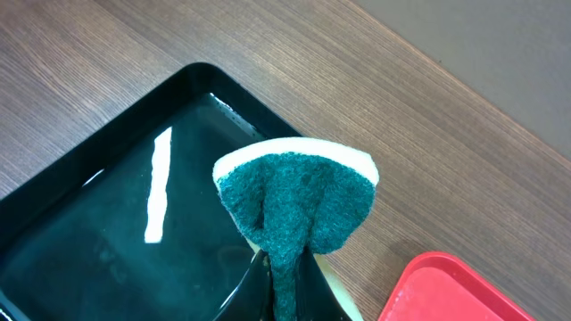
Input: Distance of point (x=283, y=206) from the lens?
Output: About 8.2 cm.
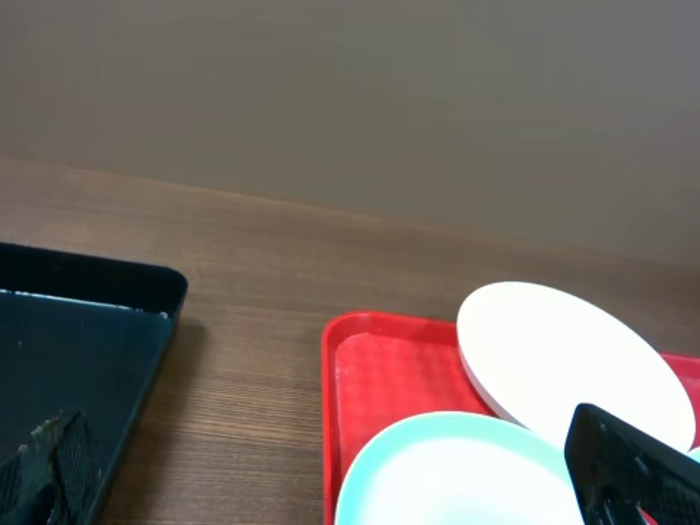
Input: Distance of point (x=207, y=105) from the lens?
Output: About 54.7 cm.
